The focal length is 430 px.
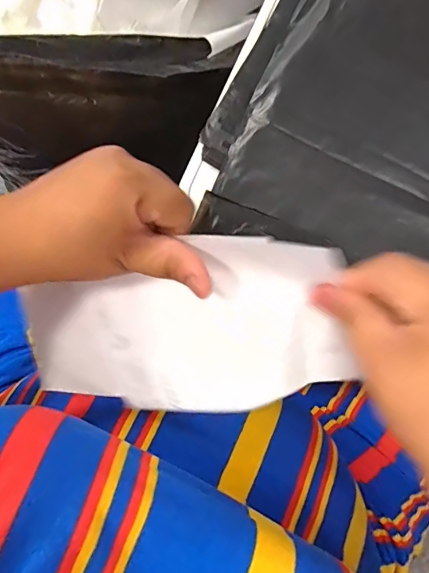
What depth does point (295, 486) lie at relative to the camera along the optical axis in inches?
11.07

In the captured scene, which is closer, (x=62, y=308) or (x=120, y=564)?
(x=120, y=564)

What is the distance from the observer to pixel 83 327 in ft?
0.861

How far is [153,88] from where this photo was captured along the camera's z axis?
1.460ft

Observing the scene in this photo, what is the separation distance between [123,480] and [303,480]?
0.143m

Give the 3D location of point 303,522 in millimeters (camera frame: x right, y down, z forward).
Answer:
(56, 147, 269)

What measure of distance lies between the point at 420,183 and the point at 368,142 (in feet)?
0.167

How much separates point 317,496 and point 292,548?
9.3 cm

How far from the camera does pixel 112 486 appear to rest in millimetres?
192

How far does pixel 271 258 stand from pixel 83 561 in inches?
5.80

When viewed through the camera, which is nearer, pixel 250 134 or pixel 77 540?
pixel 77 540

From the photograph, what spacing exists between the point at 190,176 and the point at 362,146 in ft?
0.453

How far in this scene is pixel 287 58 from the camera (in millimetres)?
346

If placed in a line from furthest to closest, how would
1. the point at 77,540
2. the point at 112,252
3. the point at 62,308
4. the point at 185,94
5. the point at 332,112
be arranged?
1. the point at 185,94
2. the point at 332,112
3. the point at 62,308
4. the point at 112,252
5. the point at 77,540

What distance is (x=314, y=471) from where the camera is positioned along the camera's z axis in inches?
11.75

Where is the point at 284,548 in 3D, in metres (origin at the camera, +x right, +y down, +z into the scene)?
(0.032, 0.122, 0.201)

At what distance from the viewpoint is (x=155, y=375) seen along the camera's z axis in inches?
10.01

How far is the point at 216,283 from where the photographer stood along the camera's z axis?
0.223 metres

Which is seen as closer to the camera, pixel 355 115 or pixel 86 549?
pixel 86 549

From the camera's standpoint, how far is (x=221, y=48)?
0.422 metres

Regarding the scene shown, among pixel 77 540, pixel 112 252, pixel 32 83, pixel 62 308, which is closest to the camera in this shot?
pixel 77 540

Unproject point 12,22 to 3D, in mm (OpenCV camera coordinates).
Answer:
(-208, -272, 443)

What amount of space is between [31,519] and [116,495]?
3.5 cm
